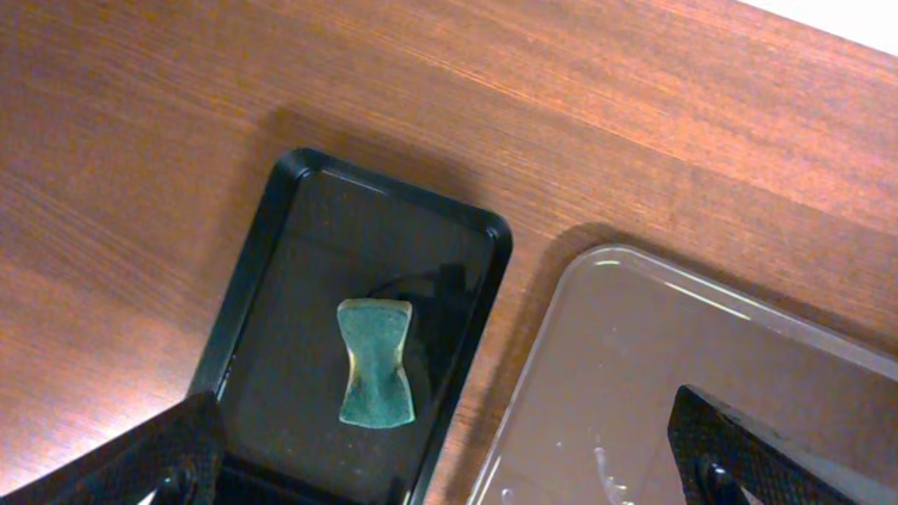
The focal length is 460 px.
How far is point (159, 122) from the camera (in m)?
0.381
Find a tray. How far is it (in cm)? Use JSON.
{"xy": [357, 237], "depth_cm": 37.3}
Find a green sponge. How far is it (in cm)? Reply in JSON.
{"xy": [372, 320], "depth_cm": 33.7}
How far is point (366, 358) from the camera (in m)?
0.338
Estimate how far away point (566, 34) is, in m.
0.386
